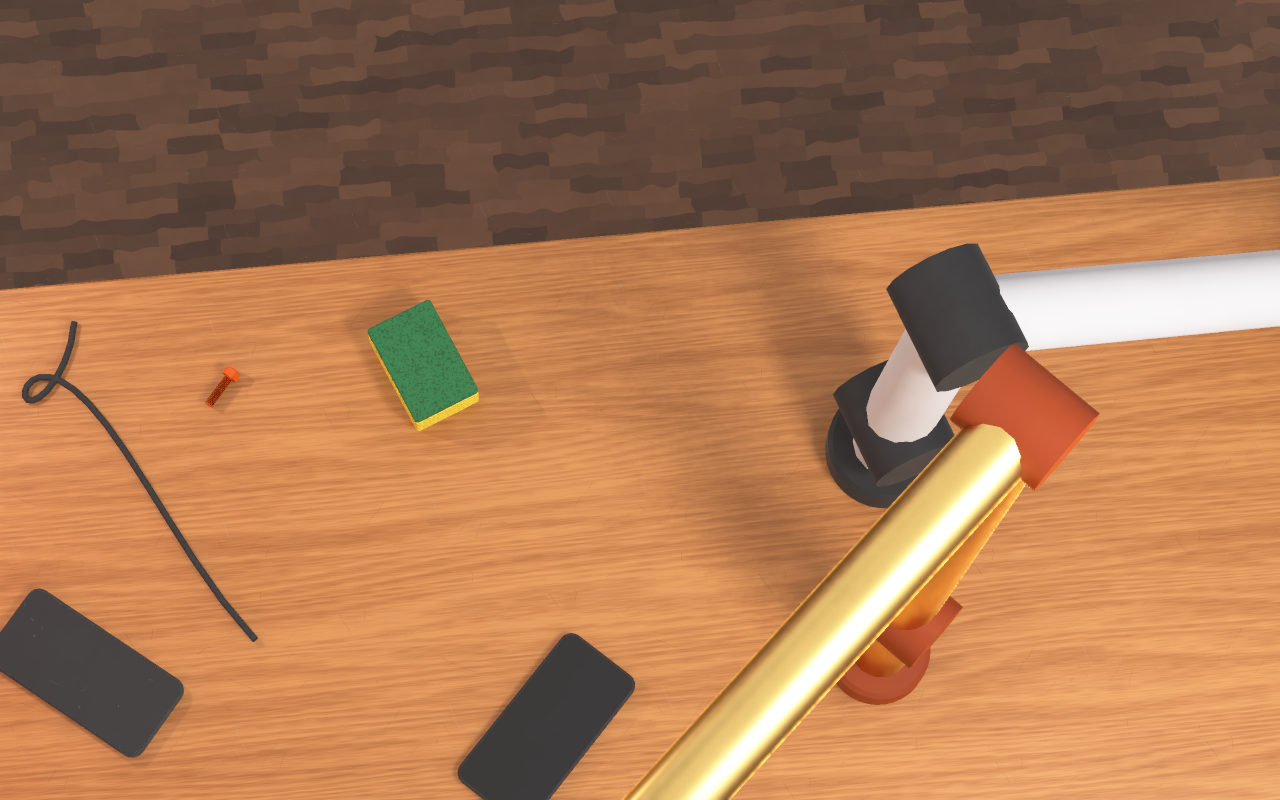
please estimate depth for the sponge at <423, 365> Roughly 244 centimetres from the viewpoint.
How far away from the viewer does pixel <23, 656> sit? About 239 centimetres.
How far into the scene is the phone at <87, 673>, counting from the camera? It's 239 centimetres away.
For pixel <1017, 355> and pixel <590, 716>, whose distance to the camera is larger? Farther: pixel <590, 716>
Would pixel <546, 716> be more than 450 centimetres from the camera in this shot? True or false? false
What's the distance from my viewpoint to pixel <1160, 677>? Somewhere near 242 centimetres.
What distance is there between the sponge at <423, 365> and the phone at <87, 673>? The distance is about 38 centimetres.
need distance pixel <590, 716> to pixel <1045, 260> About 57 centimetres apart.
